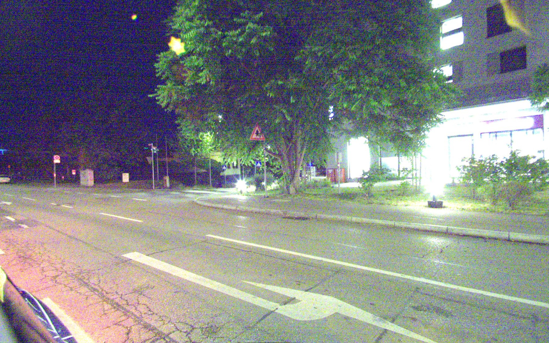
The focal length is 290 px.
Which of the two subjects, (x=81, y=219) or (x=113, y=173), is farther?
(x=113, y=173)

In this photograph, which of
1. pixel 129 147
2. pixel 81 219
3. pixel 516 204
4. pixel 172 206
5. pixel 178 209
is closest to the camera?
pixel 516 204

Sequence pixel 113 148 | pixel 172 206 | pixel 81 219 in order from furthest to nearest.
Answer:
pixel 113 148
pixel 172 206
pixel 81 219

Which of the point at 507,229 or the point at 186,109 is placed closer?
the point at 507,229

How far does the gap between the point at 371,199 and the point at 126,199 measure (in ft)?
42.3

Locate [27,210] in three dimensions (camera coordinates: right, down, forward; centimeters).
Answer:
(-986, 159, 1159)

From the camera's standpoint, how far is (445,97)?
8.95m

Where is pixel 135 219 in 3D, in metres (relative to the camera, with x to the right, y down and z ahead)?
(-4.12, 1.46, 8.70)

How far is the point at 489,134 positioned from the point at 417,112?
9.51m

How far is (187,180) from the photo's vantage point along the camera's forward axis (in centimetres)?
3816

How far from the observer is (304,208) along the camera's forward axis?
9323 millimetres

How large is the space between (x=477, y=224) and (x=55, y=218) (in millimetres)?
11940

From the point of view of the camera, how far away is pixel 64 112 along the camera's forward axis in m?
38.6

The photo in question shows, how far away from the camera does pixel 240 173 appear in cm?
5089

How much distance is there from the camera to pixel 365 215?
7.87 metres

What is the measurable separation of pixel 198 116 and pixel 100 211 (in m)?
5.17

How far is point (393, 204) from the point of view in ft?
30.5

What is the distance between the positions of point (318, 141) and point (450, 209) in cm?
482

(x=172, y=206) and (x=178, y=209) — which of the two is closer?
(x=178, y=209)

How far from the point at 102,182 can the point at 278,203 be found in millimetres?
27644

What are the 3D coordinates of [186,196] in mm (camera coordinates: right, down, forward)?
(-5562, 1667, 19052)

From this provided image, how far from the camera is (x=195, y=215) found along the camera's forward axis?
922 cm

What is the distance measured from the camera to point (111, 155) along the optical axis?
94.7 feet
